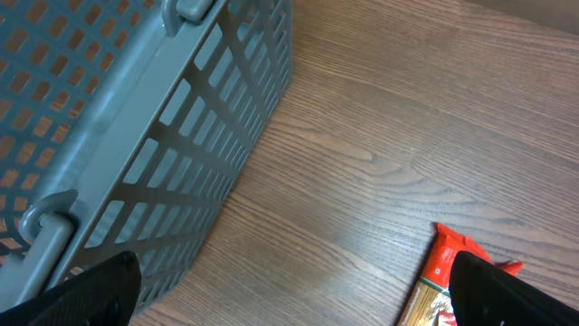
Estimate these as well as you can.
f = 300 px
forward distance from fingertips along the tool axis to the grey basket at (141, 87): 4.8cm
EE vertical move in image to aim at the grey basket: up
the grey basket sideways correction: left 5.9cm
